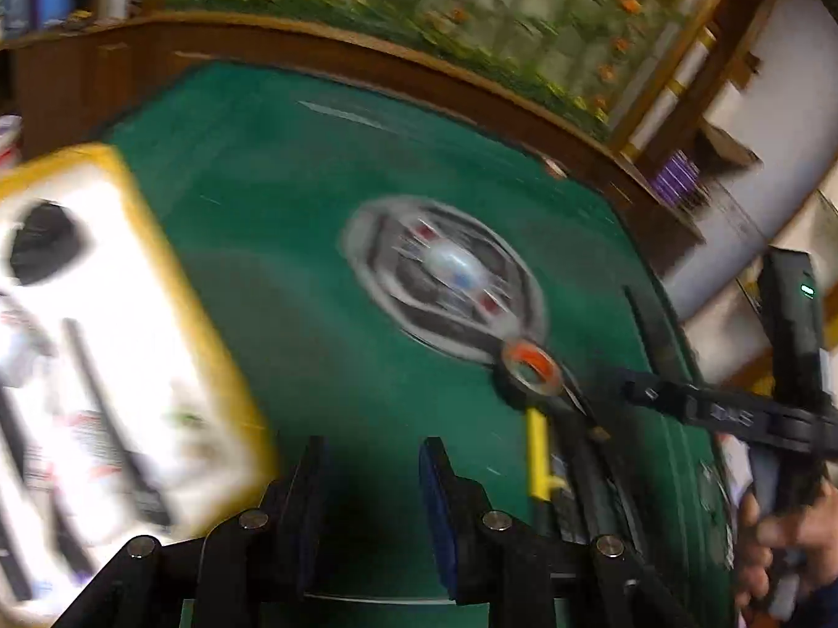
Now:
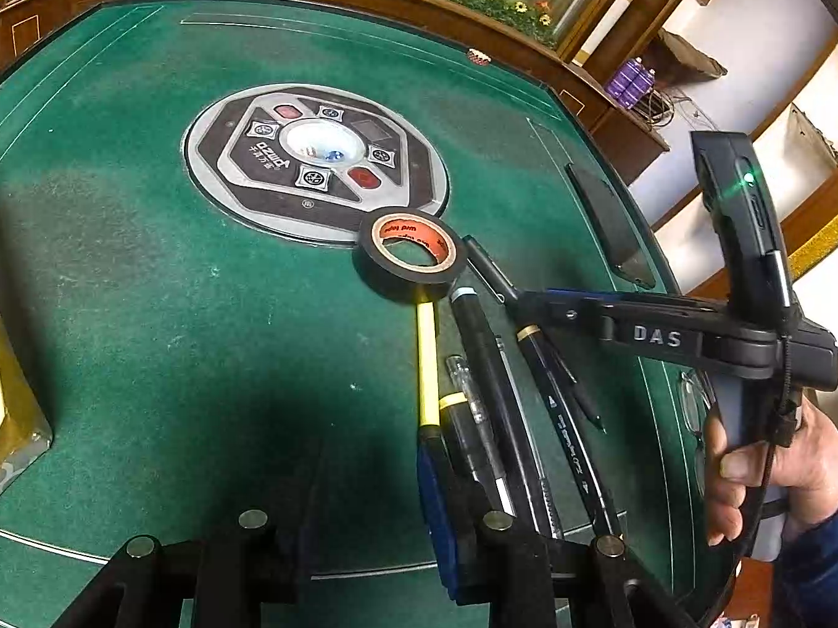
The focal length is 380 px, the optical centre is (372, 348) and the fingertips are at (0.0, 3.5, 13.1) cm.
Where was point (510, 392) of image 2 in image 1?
[586, 478]
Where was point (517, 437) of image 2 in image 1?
[591, 510]
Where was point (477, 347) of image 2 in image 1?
[568, 444]
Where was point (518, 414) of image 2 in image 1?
[592, 494]
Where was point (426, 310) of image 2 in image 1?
[537, 418]
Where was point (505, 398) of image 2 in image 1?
[584, 481]
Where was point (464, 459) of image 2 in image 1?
[558, 523]
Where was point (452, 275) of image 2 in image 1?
[554, 392]
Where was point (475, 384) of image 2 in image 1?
[566, 470]
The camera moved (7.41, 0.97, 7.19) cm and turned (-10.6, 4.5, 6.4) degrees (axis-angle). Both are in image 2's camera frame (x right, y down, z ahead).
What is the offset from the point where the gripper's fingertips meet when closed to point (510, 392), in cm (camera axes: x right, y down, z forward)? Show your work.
Match in image 1: (586, 478)
Lens distortion: too large to triangulate
Depth: about 18.3 cm
Right of the camera: about 7.0 cm
Down from the camera: about 2.3 cm
Offset = (right, down, depth) - fingertips = (7.0, 2.3, 18.3) - (0.0, 3.5, 13.1) = (7.0, -1.2, 5.2) cm
Between the fingers? no
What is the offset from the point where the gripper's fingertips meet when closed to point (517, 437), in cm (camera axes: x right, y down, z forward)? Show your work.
Match in image 1: (591, 510)
Lens distortion: too large to triangulate
Depth: about 17.4 cm
Right of the camera: about 7.1 cm
Down from the camera: about 4.4 cm
Offset = (right, down, depth) - fingertips = (7.1, 4.4, 17.4) - (0.0, 3.5, 13.1) = (7.1, 0.9, 4.3) cm
Between the fingers? no
